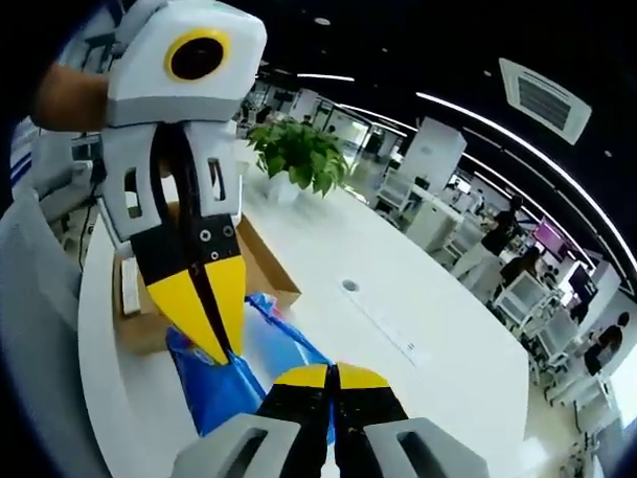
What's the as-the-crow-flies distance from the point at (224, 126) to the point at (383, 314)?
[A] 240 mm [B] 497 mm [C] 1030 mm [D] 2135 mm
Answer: B
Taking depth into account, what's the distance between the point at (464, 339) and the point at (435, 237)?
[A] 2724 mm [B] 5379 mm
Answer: A
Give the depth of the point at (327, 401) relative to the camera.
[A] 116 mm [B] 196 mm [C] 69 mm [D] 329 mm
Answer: C
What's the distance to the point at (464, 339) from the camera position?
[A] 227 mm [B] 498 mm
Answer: B
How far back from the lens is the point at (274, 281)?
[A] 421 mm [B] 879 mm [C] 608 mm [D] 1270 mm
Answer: A
